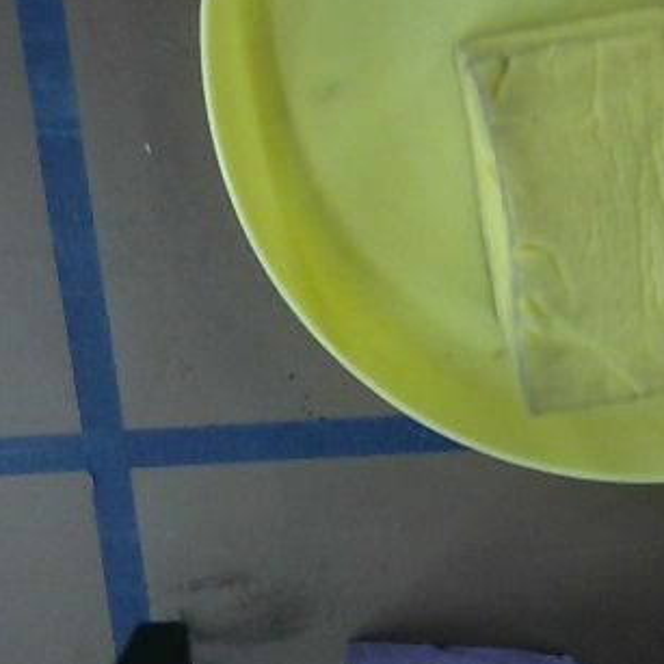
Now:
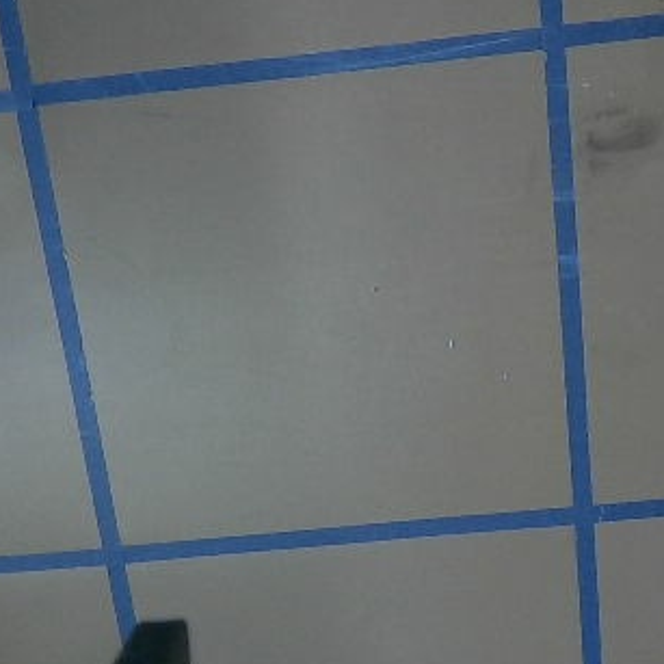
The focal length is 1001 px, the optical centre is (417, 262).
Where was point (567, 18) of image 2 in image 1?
[131, 419]
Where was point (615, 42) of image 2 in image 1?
[222, 463]
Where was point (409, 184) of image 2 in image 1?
out of view
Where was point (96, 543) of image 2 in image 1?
out of view
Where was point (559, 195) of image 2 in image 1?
out of view
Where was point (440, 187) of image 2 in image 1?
out of view
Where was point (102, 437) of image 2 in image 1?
out of view
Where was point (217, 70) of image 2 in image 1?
out of view
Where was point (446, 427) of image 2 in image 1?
out of view
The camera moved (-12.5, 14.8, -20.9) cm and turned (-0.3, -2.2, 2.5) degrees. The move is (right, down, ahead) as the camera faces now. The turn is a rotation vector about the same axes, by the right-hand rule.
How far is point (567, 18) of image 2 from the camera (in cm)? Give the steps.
Same point in image 1: (131, 419)
Lens distortion: small
Without the rotation = (131, 419) rotated by (0.3, 2.2, -2.5) degrees = (179, 423)
Disparity in y = 423 - 18 = 405 px
Pixels from centre = 423 - 262 = 161 px
Depth = (focal length · move down - pixels from centre · move ahead) / disparity = (1001 · 14.8 - 161 · (-20.9)) / 405 = (14814.8 - (-3364.9)) / 405 = 18179.7 / 405 = 44.9 cm
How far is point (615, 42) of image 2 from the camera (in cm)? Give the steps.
Same point in image 1: (222, 463)
Lens distortion: small
Without the rotation = (222, 463) rotated by (0.3, 2.2, -2.5) degrees = (271, 464)
Disparity in y = 464 - 42 = 422 px
Pixels from centre = 464 - 262 = 202 px
Depth = (focal length · move down - pixels from centre · move ahead) / disparity = (1001 · 14.8 - 202 · (-20.9)) / 422 = (14814.8 - (-4221.8)) / 422 = 19036.6 / 422 = 45.1 cm
